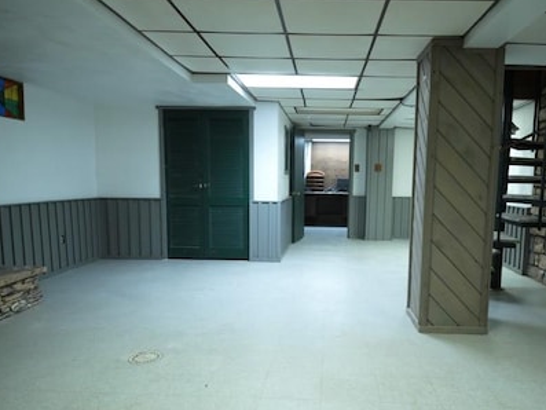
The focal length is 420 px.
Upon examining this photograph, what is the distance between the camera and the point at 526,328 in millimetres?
3457

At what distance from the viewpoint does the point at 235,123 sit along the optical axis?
21.2 feet

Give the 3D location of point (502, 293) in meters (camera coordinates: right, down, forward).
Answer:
(2.69, 1.04, 4.56)

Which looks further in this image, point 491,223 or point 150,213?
point 150,213

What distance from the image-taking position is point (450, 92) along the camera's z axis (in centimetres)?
330

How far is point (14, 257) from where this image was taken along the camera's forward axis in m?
5.06

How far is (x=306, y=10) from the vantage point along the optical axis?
291 cm

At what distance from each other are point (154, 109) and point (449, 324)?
5205mm

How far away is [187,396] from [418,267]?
2154mm

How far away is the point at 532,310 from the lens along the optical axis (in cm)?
396

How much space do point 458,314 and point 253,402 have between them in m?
1.99

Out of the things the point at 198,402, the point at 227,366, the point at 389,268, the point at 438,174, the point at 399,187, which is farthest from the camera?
the point at 399,187

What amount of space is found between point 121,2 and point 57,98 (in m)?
3.39

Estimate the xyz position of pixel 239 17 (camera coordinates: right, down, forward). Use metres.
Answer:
(-0.22, -1.33, 3.11)

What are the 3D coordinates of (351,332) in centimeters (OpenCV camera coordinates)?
(67, 109, 342)

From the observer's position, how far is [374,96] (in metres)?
5.61

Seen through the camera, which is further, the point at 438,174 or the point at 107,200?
the point at 107,200

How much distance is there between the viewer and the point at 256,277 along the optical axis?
5.43 meters

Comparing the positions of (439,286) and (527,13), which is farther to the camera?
(439,286)

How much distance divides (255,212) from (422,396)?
174 inches

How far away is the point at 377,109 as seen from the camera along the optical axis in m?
6.53

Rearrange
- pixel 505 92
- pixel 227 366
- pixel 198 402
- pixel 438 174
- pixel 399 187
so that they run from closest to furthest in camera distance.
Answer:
pixel 198 402
pixel 227 366
pixel 438 174
pixel 505 92
pixel 399 187

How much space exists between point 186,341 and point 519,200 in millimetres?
3831
